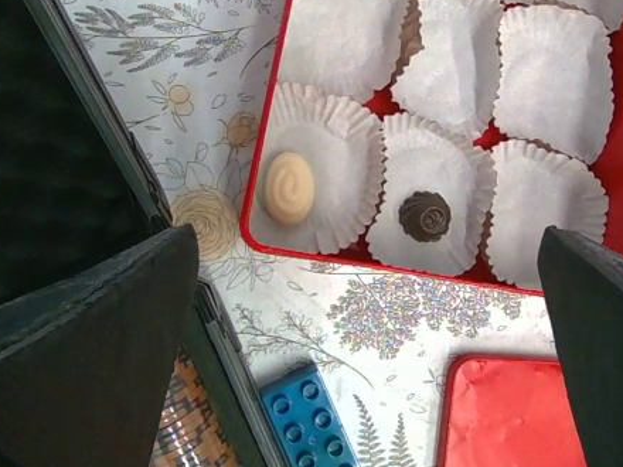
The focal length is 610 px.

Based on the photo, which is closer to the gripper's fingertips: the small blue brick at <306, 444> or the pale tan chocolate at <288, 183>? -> pale tan chocolate
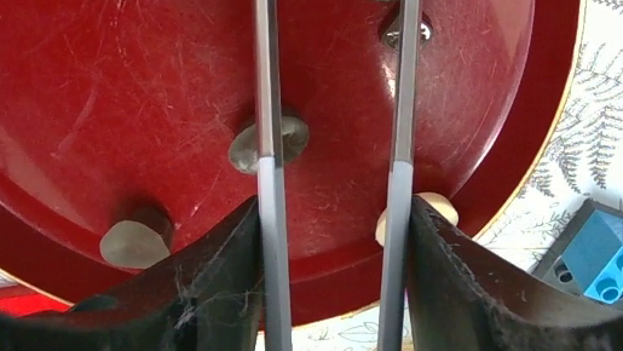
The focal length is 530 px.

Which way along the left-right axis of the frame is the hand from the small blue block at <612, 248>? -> left
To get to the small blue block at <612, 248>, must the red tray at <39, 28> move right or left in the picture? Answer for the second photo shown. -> right
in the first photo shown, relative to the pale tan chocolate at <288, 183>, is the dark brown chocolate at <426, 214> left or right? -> right
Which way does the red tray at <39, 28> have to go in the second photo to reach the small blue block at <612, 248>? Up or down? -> down
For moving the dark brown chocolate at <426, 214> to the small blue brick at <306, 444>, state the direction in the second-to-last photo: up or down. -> down
